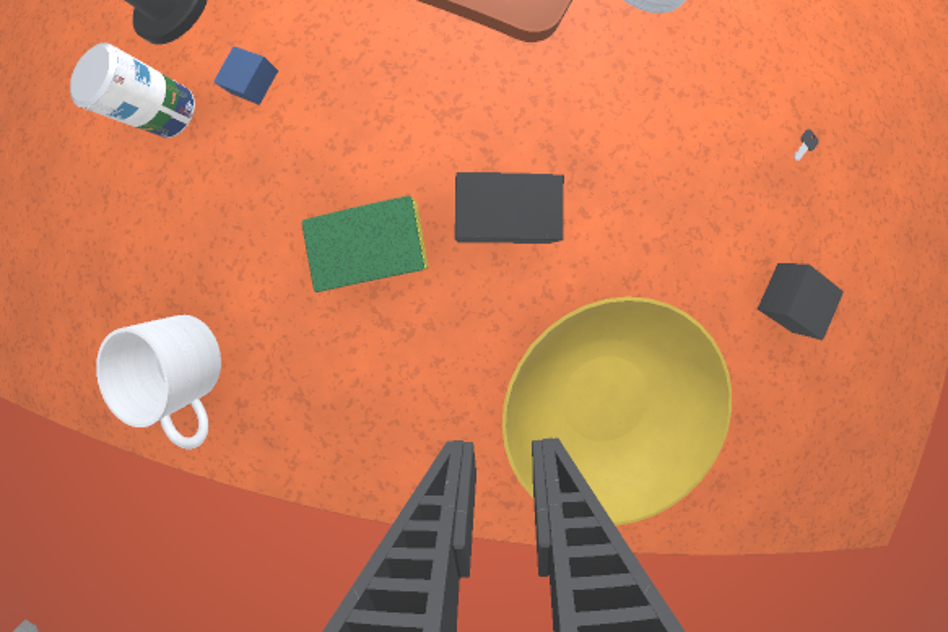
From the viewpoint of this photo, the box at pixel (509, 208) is three hundred thirty-seven millimetres away.
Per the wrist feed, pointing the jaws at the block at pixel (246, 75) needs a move up.
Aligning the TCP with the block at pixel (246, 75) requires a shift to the left.
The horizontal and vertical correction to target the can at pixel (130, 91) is two hundred ninety-four millimetres left and one hundred sixteen millimetres up.
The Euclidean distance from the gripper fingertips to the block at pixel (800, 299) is three hundred ninety-one millimetres.
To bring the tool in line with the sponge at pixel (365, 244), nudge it left.
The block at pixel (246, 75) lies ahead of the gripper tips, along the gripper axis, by three hundred twenty-three millimetres.
